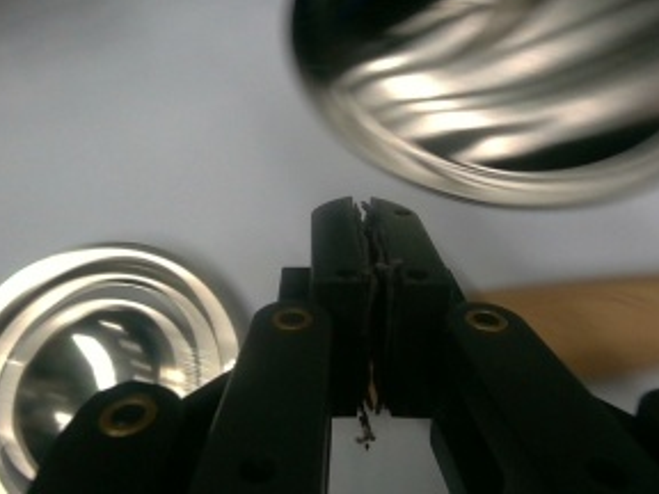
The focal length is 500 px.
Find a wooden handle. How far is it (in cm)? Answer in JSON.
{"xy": [618, 328], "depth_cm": 9.6}
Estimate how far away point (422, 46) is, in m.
0.161
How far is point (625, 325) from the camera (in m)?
0.097
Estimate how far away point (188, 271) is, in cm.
12.9
